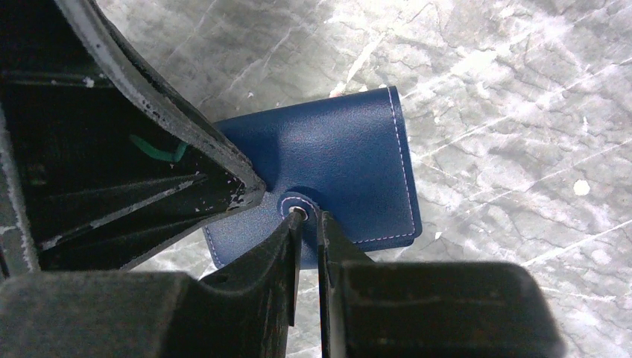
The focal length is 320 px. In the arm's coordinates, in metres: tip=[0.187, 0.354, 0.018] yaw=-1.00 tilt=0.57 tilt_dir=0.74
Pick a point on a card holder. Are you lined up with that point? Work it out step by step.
Card holder: at (350, 168)
Spot straight below the gripper: (310, 215)
Offset right in the image ~ 0.018 m
Offset up in the image ~ 0.023 m
Image right, in the arm's axes = (cos(yaw), sin(yaw)) = (cos(-1.00), sin(-1.00)) = (0.540, -0.841)
Image up, in the arm's axes = (-sin(yaw), cos(yaw)) = (0.841, 0.540)
Move = offset right * image right + offset up * image up = 0.018 * (0.540, -0.841) + 0.023 * (0.841, 0.540) = (0.029, -0.003) m
Target = tip + move = (0.187, 0.354) + (0.029, -0.003) = (0.216, 0.351) m
Distance to move = sqrt(0.029**2 + (-0.003)**2) = 0.029 m
Lined up (within 0.02 m)? 0.029 >= 0.02, so no
